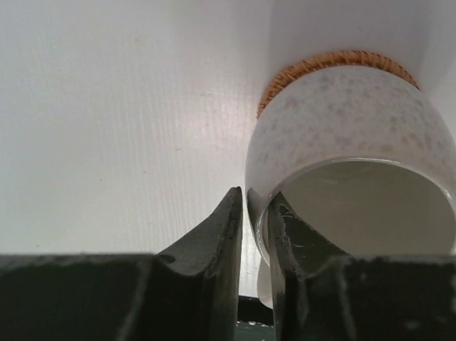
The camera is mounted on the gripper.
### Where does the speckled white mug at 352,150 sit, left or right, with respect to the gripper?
Right.

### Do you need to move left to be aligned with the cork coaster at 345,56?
No.

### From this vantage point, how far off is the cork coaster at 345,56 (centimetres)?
18.0 cm.

